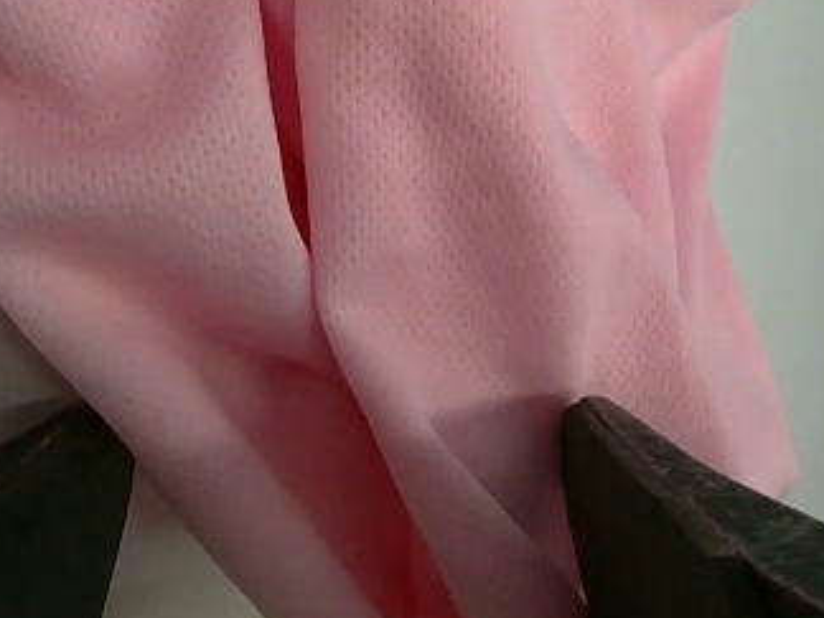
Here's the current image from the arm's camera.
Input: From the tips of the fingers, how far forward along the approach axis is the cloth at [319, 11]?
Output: 0.022 m
